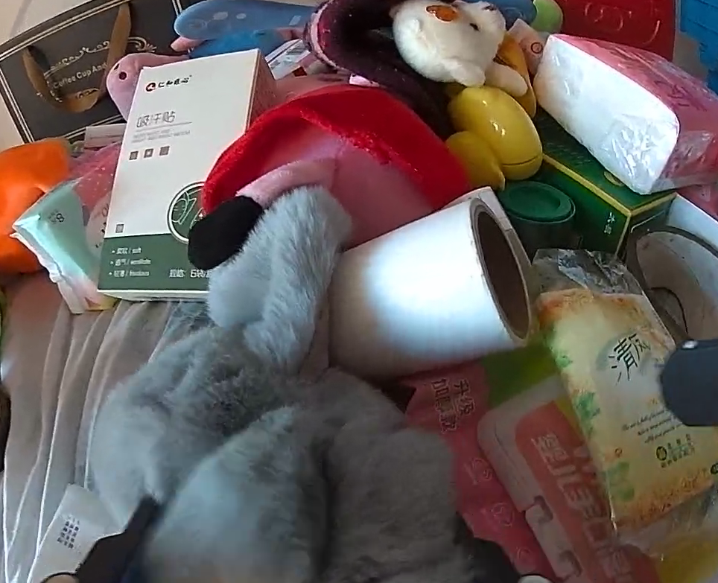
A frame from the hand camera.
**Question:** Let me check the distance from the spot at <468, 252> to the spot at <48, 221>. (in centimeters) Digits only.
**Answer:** 20.6

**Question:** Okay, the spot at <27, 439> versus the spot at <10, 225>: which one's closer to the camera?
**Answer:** spot at <27, 439>

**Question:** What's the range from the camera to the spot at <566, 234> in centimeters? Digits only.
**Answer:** 19.8

